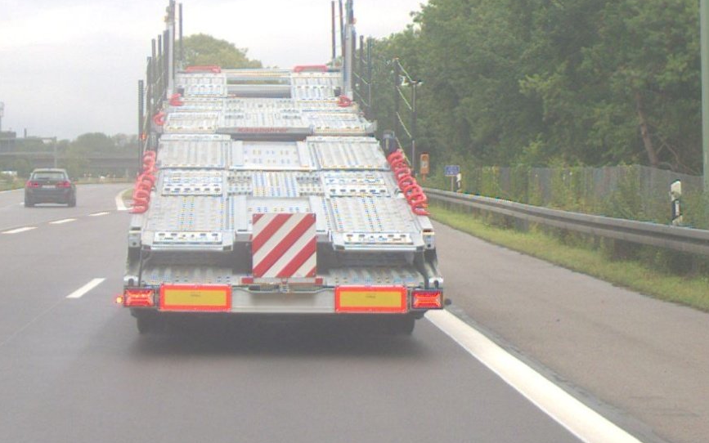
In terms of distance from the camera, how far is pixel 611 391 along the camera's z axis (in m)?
19.0

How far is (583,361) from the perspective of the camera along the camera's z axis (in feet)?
70.4

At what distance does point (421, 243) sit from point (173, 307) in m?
1.95

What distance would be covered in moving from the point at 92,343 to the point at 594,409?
506 cm

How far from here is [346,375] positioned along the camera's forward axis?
21154mm

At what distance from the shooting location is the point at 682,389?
19.0 m

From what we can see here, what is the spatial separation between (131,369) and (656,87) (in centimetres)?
5578

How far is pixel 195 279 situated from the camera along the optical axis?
69.9 ft

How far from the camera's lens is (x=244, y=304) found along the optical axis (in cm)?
2119

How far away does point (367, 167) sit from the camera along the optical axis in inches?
1031

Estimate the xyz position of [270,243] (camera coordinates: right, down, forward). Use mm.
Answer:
(-638, 161, 21224)

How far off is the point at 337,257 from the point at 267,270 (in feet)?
1.76

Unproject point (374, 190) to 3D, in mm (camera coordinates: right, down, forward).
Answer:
(184, -271, 24819)

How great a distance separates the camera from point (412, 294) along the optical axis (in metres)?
21.3

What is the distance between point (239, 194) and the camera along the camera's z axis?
2445 centimetres

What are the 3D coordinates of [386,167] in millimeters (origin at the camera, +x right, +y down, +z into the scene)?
(297, -499, 26173)
